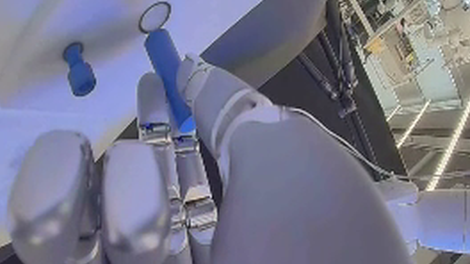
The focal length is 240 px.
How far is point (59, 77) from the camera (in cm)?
11.2
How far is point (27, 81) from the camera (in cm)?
9.5
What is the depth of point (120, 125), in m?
0.231
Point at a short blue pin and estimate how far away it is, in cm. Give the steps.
Location: (79, 70)
Edges: (73, 43), (86, 95)
Span in pixels = sqrt((86 - 73)^2 + (95 - 43)^2) = 54 px
Actual span ≈ 2.4 cm
Distance = focal length * actual span / span in pixels = 240 * 2.4 / 54 = 10.7 cm
